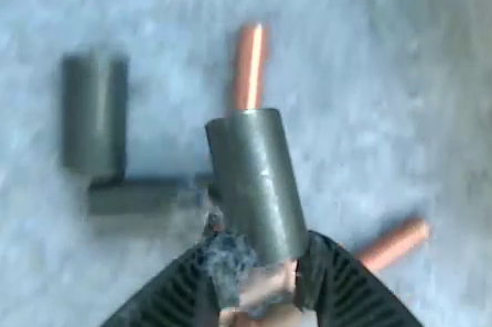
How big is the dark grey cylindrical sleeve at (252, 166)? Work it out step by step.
Actual span: about 3.1 cm
Endpoints: (240, 112), (274, 263)
Apparent span = sqrt((274 - 240)^2 + (263 - 112)^2) = 155 px
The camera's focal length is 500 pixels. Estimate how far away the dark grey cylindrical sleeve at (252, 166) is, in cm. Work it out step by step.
Depth = focal length * actual span / apparent span = 500 * 3.1 / 155 = 10.0 cm
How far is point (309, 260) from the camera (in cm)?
10.8
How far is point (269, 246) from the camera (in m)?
0.097
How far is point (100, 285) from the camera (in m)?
0.159
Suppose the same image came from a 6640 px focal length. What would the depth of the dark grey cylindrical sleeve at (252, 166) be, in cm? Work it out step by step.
Depth = focal length * actual span / apparent span = 6640 * 3.1 / 155 = 132.8 cm
